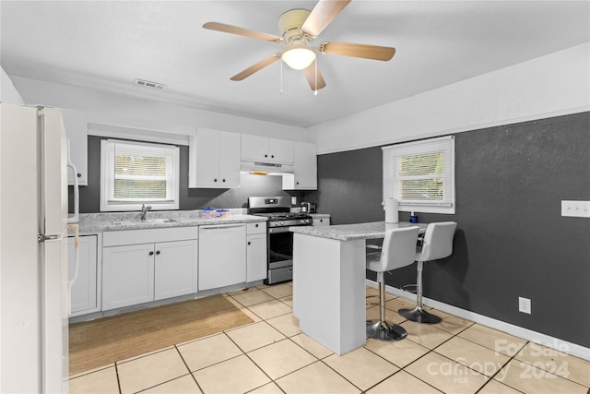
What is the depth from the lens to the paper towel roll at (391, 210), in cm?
322.3
